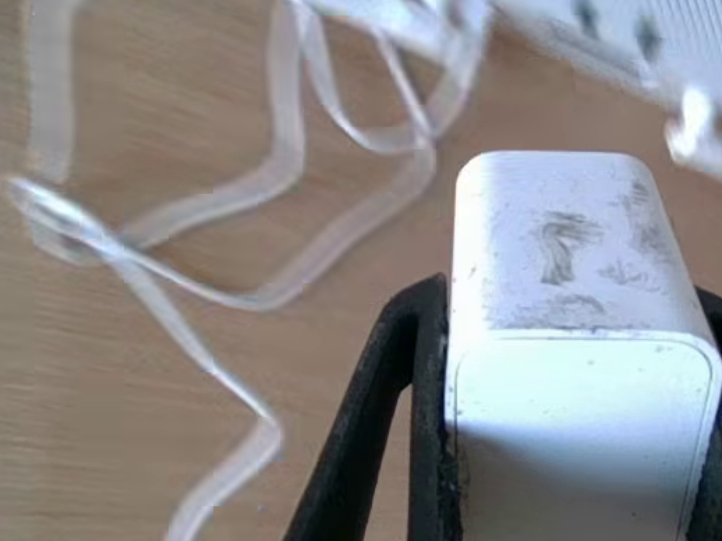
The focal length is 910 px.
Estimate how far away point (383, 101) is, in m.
0.319
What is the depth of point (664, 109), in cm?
38.5
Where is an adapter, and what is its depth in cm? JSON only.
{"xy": [572, 396], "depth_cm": 9.6}
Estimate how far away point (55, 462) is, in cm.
28.1
